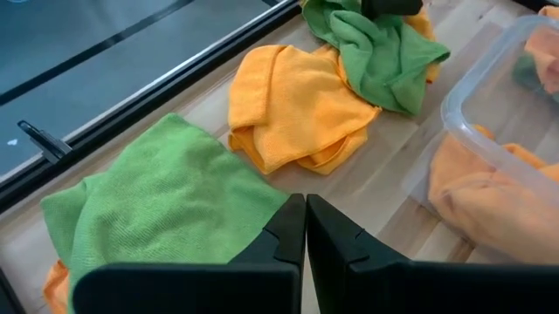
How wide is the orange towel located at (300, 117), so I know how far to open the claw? 19.1 cm
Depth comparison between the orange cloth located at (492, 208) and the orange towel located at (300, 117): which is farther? The orange towel
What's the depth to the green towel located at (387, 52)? 39.0 cm
